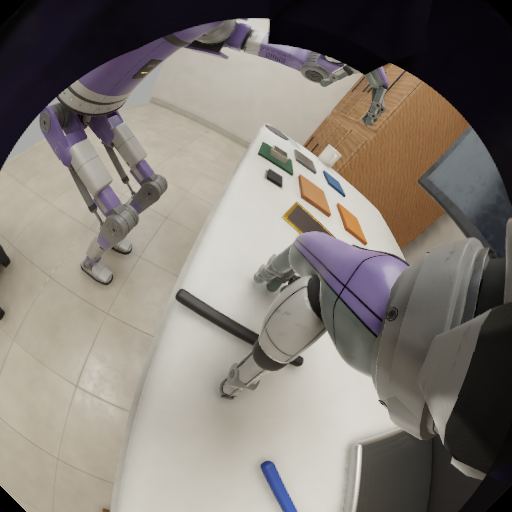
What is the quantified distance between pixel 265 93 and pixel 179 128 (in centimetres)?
118.2

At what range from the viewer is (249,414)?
0.448ft

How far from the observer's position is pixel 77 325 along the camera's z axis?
0.595 meters

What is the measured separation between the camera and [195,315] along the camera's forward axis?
6.66 inches

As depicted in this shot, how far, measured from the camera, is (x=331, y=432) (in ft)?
0.508

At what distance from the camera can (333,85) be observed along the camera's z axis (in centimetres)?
187.2

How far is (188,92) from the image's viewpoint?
2114 millimetres

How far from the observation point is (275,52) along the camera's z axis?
37.8cm

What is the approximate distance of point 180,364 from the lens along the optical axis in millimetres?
137

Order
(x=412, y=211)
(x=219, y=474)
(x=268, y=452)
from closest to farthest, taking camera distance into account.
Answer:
(x=219, y=474), (x=268, y=452), (x=412, y=211)

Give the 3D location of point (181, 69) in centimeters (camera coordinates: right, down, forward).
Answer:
(-100.4, -251.4, 185.7)

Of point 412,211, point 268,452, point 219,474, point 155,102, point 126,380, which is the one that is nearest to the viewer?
point 219,474

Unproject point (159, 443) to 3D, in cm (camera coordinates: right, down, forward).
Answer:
(-6.6, 12.9, 9.0)

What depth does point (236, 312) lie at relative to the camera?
0.194 metres

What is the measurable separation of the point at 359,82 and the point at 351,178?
1.489 metres

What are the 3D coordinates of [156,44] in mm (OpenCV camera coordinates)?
(-207, -441, 231)

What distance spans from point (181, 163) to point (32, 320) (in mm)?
1614

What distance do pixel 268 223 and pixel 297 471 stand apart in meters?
0.321

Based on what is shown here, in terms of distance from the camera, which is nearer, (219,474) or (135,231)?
(219,474)

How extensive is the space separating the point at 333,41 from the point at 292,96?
293.1 cm

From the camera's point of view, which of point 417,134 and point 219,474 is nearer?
point 219,474

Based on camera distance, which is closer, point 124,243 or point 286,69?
point 124,243

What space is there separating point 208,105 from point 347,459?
3204 mm
